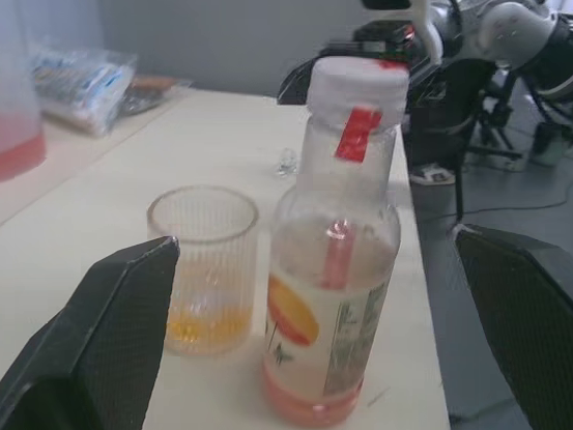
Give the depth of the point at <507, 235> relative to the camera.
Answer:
8.7cm
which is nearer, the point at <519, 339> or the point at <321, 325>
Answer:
The point at <519, 339>
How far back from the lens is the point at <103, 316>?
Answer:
6.3cm
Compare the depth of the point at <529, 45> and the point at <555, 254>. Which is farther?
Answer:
The point at <529, 45>
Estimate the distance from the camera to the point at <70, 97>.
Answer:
55.1cm
